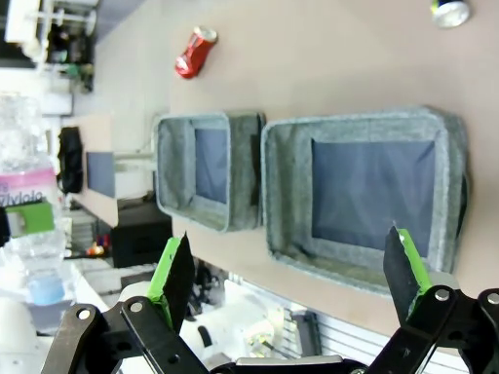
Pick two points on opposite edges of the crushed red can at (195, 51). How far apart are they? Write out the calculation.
Physical size ≈ 12.8 cm
Opposite edges: (181, 76), (209, 28)
Size in the image = √((209 − 181)² + (76 − 28)²) = 56 px
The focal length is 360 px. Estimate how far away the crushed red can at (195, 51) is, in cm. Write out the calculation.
Depth = focal length × physical size ÷ size in the image = 360 × 12.8 ÷ 56 = 82.3 cm
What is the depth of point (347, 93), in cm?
52.3
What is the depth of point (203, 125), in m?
0.803
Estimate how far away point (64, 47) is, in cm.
442.6
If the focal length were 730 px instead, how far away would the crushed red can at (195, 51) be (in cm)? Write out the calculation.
Depth = focal length × physical size ÷ size in the image = 730 × 12.8 ÷ 56 = 166.9 cm
